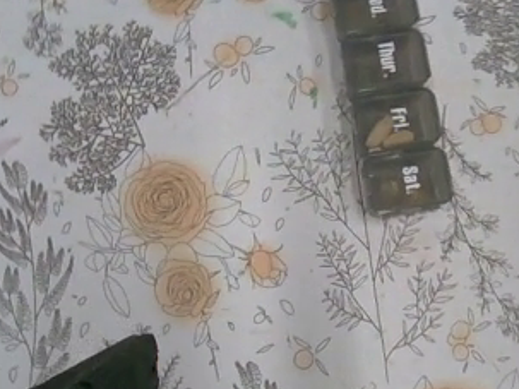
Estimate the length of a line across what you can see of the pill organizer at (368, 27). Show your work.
Physical size ≈ 3.9 cm
Opposite edges: (335, 34), (418, 18)
Apparent size = √((418 - 335)² + (34 - 18)²) = 85 px
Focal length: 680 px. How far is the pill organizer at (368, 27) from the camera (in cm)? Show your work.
Depth = focal length × physical size / apparent size = 680 × 3.9 / 85 = 31.2 cm
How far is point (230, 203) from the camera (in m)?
0.319
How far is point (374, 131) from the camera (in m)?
0.307
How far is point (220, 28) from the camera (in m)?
0.326
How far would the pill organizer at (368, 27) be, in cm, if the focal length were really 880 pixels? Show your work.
Depth = focal length × physical size / apparent size = 880 × 3.9 / 85 = 40.4 cm
